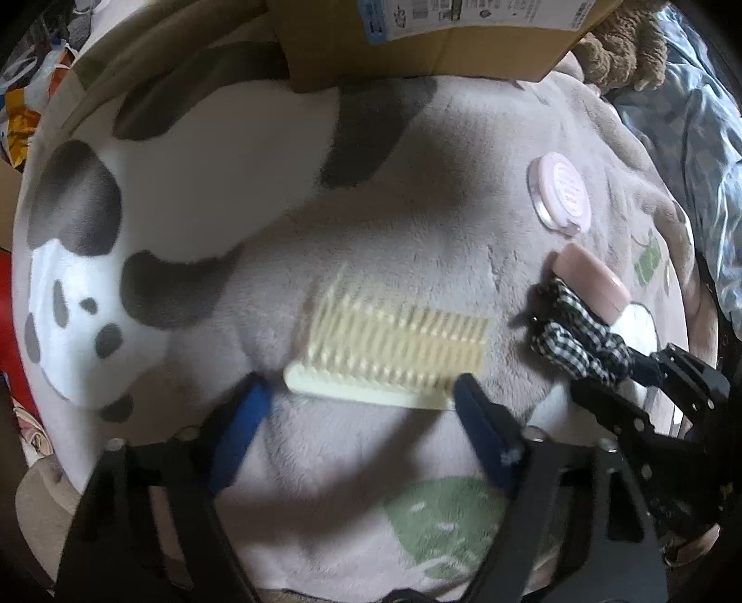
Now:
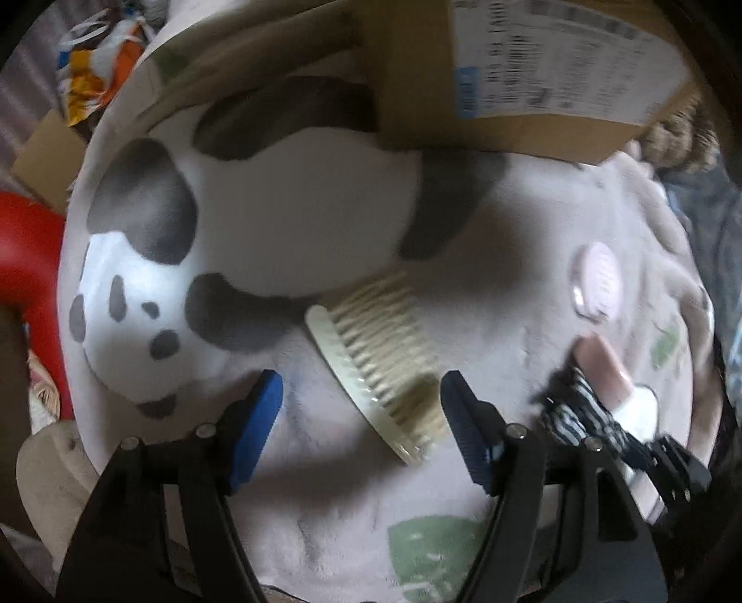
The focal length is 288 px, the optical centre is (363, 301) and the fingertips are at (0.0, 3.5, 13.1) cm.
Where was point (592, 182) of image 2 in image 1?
[535, 98]
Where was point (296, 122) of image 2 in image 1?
[209, 86]
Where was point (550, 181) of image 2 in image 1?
[485, 97]
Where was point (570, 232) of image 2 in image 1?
[519, 143]
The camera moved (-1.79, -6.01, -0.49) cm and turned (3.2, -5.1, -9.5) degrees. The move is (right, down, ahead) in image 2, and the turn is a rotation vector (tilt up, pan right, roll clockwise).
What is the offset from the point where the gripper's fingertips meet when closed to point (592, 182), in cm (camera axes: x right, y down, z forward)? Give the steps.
In image 1: (535, 98)
Lens distortion: too large to triangulate
Estimated depth ≈ 15.2 cm
Right of the camera ≈ 17.4 cm
Down from the camera ≈ -9.1 cm
Offset = (right, down, depth) − fingertips = (17.4, -9.1, 15.2) − (0.0, 3.5, 13.1) = (17.4, -12.6, 2.1) cm
Between the fingers? no
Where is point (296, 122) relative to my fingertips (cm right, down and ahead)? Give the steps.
In image 1: (209, 86)
Lens distortion: too large to triangulate
Estimated depth ≈ 14.0 cm
Right of the camera ≈ -3.9 cm
Down from the camera ≈ -10.4 cm
Offset = (right, down, depth) − fingertips = (-3.9, -10.4, 14.0) − (0.0, 3.5, 13.1) = (-3.9, -13.9, 0.9) cm
Between the fingers? no
